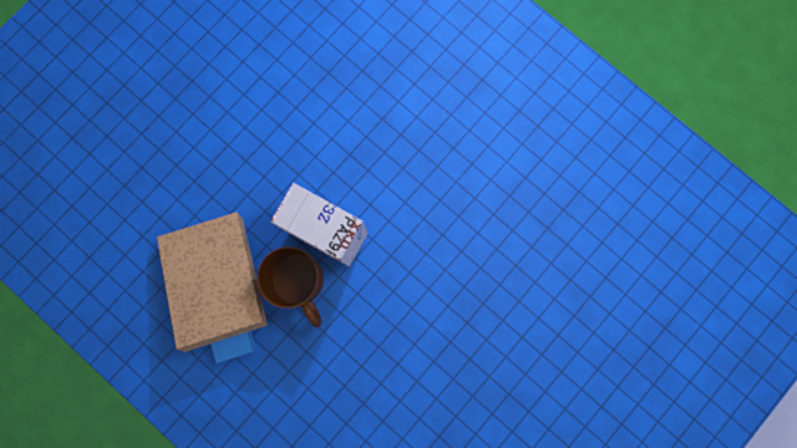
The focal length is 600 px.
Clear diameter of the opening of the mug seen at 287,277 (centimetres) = 6.9
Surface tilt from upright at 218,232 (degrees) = 77
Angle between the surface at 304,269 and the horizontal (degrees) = 0
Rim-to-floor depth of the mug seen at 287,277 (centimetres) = 7.2
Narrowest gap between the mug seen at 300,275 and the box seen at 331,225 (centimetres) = 1.0
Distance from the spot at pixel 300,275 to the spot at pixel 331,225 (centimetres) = 13.5
